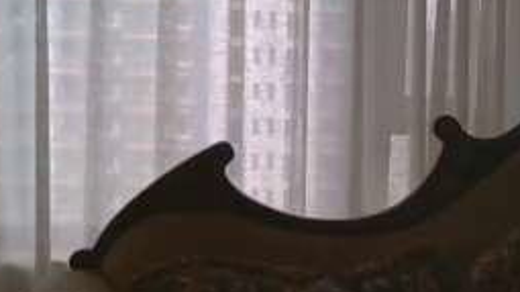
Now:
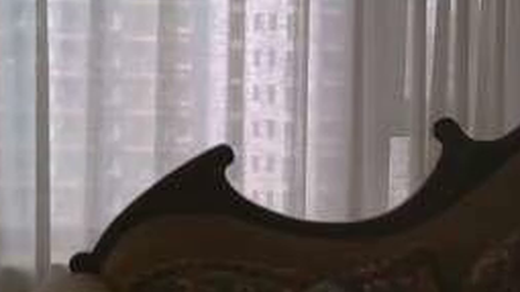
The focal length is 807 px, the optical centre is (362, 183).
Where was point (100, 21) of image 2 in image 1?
[100, 18]
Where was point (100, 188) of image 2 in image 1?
[100, 186]
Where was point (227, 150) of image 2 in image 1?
[227, 147]
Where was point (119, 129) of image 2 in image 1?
[118, 126]
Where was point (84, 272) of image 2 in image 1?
[84, 269]
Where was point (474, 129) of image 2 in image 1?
[473, 127]
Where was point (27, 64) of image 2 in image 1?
[27, 61]
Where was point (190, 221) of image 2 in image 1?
[190, 219]
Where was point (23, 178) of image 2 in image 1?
[23, 176]
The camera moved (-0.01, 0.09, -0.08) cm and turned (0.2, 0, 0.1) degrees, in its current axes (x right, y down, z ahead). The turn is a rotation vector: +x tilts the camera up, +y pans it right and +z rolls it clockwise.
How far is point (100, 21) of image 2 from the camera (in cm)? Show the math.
In image 1: (100, 18)
Lens distortion: small
Without the rotation = (100, 18) rotated by (-0.2, 0, -0.1) degrees = (100, 21)
Disparity in x = 100 - 100 = 0 px, too small to triangulate
Depth by eye ≈ 237.0 cm
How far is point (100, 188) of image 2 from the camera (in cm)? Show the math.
In image 1: (100, 186)
Lens distortion: small
Without the rotation = (100, 186) rotated by (-0.2, 0, -0.1) degrees = (100, 189)
Disparity in y = 189 - 188 = 1 px, too small to triangulate
Depth by eye ≈ 241.7 cm
